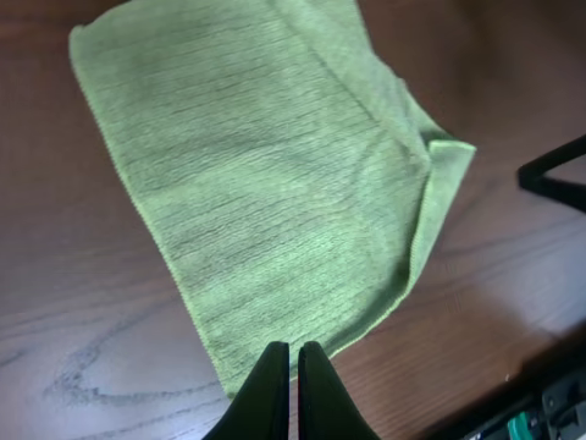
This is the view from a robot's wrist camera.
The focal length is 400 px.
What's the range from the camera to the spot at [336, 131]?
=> Its depth is about 12.8 inches.
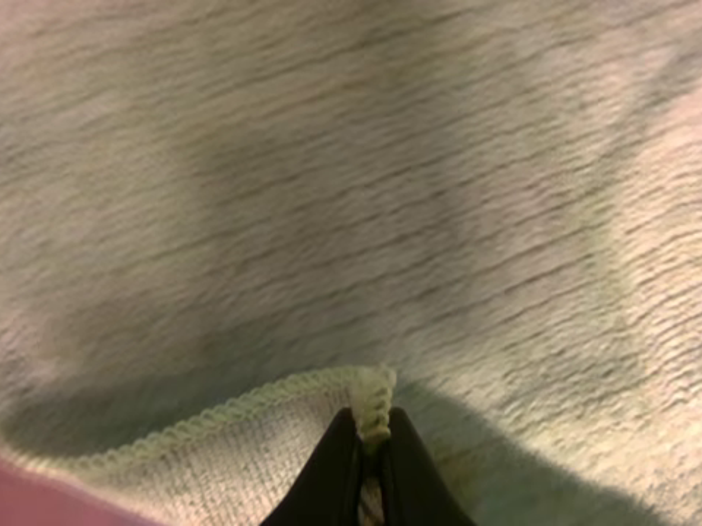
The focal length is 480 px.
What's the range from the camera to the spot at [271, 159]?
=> Its depth is about 4.5 inches.
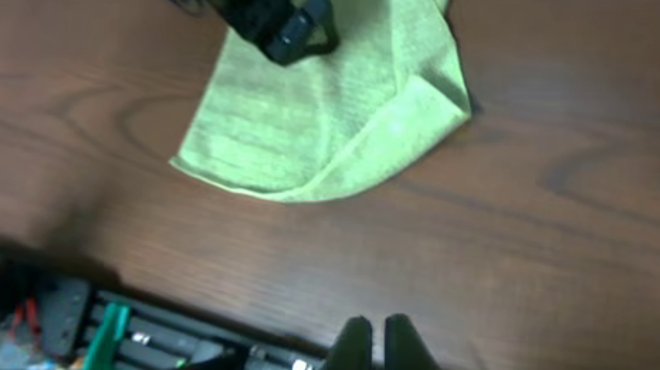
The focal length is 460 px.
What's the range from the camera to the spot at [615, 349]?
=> Its depth is about 11.9 inches.
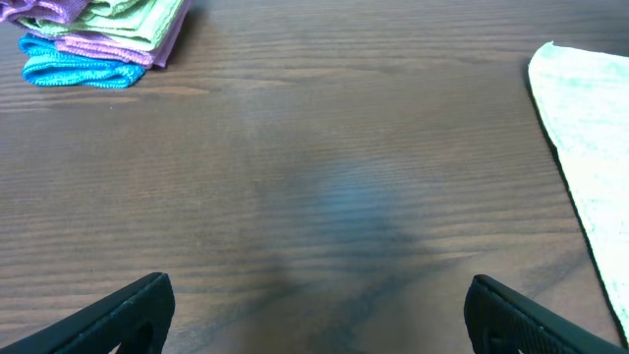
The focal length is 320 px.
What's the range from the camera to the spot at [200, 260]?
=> Its depth is about 7.8 inches.
